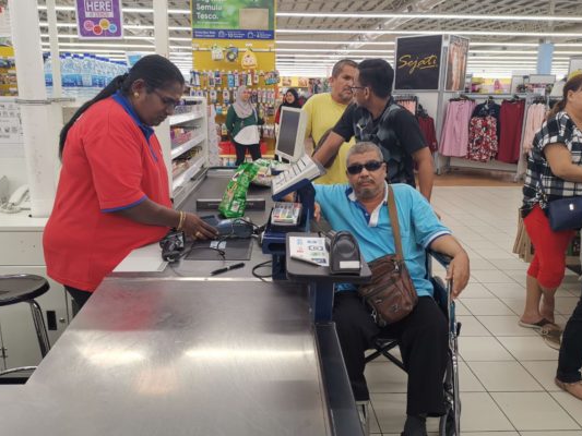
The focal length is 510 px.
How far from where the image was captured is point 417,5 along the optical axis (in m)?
13.2

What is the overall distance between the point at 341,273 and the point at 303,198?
0.73 meters

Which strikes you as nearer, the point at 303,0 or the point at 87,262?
the point at 87,262

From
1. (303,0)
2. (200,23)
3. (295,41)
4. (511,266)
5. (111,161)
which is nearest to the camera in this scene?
(111,161)

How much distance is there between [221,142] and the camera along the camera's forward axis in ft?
28.4

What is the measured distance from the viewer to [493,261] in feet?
16.7

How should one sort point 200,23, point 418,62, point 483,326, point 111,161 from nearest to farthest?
1. point 111,161
2. point 483,326
3. point 200,23
4. point 418,62

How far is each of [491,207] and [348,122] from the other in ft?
16.1

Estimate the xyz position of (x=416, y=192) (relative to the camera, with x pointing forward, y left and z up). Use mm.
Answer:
(2543, -633, 129)

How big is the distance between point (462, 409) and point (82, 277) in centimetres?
199

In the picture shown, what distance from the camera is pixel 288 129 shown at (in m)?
2.95

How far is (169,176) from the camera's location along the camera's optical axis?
320cm

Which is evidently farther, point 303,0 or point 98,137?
point 303,0

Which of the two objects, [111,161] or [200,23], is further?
[200,23]

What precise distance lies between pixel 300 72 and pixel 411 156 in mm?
30050

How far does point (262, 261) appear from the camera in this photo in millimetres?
2024

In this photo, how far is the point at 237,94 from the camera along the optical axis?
7.65m

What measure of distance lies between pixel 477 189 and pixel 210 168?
5.79m

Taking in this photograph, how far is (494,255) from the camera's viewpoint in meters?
5.25

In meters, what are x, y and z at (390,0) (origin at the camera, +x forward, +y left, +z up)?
(15.26, -3.00, 6.58)

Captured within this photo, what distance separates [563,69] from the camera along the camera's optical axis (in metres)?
26.5

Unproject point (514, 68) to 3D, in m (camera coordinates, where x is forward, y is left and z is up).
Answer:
(26.91, -11.95, 8.01)

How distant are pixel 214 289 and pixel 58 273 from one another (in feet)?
2.49
